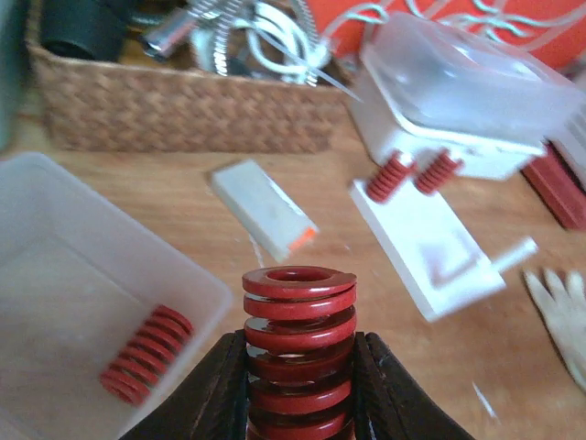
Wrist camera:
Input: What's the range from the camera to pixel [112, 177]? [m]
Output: 0.294 meters
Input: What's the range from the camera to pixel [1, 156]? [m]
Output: 0.267 meters
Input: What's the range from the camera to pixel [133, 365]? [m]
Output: 0.195 meters
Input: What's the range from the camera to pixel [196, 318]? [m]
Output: 0.217 meters
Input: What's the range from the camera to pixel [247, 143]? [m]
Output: 0.344 meters
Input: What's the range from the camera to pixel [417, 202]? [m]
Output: 0.409 meters
